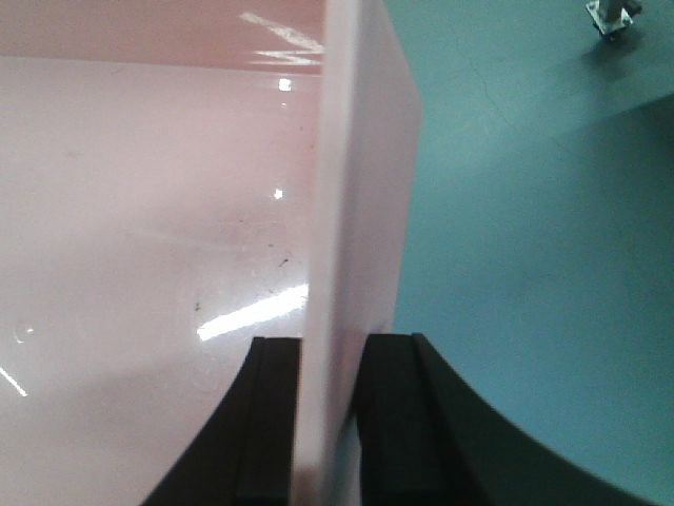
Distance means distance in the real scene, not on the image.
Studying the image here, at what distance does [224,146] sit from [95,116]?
0.059 metres

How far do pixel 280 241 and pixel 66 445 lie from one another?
0.408 feet

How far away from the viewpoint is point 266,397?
0.293ft

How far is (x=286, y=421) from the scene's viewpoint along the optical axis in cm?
8.3

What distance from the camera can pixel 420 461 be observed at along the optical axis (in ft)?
0.259

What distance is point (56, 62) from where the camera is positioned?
8.84 inches

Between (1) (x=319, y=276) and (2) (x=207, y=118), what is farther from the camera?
(2) (x=207, y=118)

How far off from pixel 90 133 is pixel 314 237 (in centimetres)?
17.0

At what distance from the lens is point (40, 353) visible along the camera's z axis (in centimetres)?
22.2

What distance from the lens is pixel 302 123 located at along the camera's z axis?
0.683 feet

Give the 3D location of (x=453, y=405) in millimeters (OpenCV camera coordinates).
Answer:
(19, 28, 85)

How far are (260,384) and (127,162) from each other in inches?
6.10

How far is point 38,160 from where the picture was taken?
0.734 feet

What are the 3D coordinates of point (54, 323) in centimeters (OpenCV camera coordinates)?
(-11.8, 3.7, 22.1)

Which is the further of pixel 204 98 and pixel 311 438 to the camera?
pixel 204 98

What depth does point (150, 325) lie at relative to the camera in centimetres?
21.3

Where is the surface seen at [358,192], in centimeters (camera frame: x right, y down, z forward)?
(0.5, -0.9, 10.4)

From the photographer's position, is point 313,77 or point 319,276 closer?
point 319,276

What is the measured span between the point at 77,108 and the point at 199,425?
0.462 feet

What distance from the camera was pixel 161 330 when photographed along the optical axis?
21.2 centimetres

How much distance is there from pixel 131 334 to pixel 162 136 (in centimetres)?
8.2
